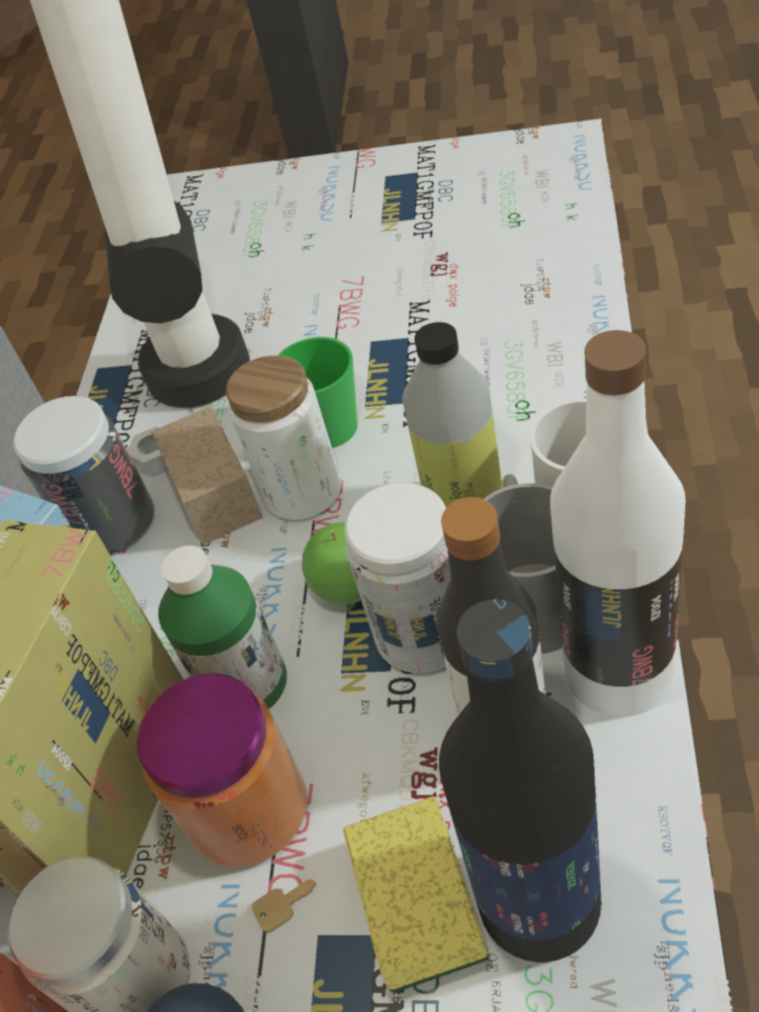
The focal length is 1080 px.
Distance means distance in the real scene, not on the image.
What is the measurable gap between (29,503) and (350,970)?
0.40m

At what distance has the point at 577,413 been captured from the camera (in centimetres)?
78.9

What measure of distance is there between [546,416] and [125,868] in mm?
427

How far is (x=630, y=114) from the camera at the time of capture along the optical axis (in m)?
2.34

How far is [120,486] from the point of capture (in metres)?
0.87

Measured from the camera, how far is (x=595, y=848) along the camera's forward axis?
57.2 cm

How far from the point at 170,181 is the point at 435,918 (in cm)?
95.2

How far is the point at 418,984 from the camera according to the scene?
64.5 centimetres

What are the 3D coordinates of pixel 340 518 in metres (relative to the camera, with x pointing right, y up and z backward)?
(-0.033, -0.010, -0.896)

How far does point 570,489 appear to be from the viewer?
60.0cm

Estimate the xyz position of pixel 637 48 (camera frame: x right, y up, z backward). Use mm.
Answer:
(603, 1066, -2507)

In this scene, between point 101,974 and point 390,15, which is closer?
point 101,974

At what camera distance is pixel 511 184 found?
45.72 inches

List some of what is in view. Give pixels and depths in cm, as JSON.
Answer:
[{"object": "bottle", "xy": [451, 419], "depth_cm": 76.1}, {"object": "jar", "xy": [222, 769], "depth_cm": 63.2}]

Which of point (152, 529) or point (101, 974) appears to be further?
point (152, 529)

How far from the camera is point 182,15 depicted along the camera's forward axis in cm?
305.9

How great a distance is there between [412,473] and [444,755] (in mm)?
417
